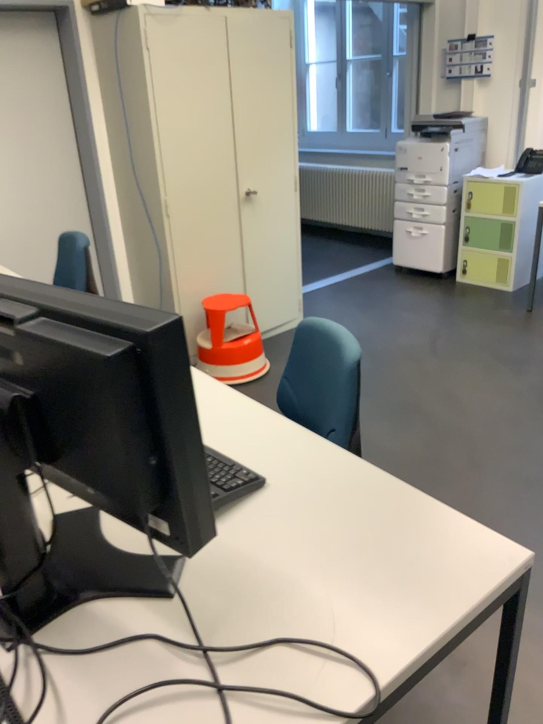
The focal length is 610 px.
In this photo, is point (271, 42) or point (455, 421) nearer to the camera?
point (455, 421)

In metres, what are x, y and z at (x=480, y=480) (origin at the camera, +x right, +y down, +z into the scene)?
(0.85, 0.51, 2.45)

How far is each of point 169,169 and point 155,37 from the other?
63 cm

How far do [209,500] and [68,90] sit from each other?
3162 mm

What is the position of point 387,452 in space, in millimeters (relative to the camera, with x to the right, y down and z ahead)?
(513, 431, 2668)

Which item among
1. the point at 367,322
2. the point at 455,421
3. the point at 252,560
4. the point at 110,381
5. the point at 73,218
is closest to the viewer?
the point at 110,381

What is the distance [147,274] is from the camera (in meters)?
3.62

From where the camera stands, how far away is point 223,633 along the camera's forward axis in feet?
3.07

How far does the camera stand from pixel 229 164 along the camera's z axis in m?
3.44

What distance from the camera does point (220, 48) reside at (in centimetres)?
319

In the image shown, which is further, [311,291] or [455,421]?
[311,291]

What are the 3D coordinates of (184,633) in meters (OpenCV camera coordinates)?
(-0.13, 0.43, 0.94)

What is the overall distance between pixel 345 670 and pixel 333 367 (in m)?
0.87

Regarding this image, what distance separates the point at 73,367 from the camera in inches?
30.9

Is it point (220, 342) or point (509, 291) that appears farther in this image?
point (509, 291)

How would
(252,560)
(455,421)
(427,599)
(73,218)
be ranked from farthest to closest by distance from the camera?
(73,218)
(455,421)
(252,560)
(427,599)

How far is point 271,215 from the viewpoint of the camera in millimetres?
3779

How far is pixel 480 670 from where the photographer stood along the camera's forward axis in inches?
66.2

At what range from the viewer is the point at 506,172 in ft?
14.6

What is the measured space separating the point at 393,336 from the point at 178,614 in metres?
3.07

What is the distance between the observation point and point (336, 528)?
3.76 feet

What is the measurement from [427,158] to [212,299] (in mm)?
2359

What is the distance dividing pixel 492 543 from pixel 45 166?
325cm
